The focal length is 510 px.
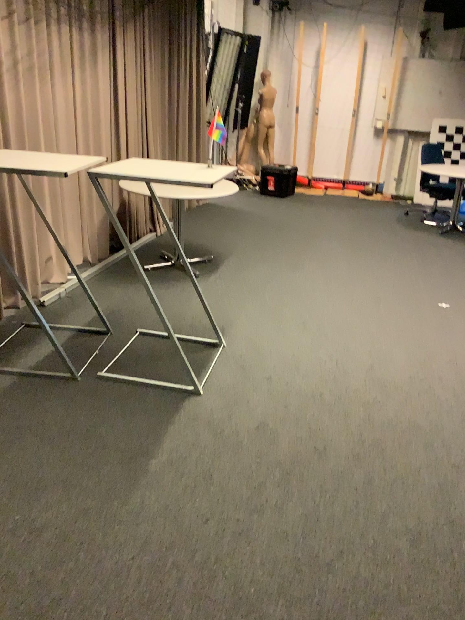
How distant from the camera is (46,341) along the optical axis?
3031 mm

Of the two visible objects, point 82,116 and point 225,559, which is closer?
point 225,559

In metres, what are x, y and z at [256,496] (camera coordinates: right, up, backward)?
(0.10, -0.77, -2.05)

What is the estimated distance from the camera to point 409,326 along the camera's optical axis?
12.1 ft

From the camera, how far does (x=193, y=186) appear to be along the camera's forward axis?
3.97 meters

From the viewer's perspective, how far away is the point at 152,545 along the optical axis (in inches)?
70.7

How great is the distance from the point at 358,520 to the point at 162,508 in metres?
0.75

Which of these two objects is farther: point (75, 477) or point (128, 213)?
point (128, 213)

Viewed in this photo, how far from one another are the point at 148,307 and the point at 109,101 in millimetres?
1851

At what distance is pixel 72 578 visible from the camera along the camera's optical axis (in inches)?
65.2

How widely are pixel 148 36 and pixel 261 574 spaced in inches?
179

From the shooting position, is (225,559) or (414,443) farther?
(414,443)

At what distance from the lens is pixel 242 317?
362 centimetres

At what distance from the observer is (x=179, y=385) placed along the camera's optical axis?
9.06 ft

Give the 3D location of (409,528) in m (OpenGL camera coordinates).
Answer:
(0.67, -0.85, -1.94)

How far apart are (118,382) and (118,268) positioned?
178 cm

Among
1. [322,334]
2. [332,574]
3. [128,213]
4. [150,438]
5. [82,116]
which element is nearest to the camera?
[332,574]

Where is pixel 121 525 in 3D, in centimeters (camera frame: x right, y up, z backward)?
(-40, -81, -187)

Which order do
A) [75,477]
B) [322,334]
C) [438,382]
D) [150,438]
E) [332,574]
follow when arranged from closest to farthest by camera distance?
[332,574] → [75,477] → [150,438] → [438,382] → [322,334]

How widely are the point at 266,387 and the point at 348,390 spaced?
0.46 meters

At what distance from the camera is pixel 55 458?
2.19 meters

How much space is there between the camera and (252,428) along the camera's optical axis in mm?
2459

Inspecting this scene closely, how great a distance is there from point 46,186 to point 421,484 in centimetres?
310
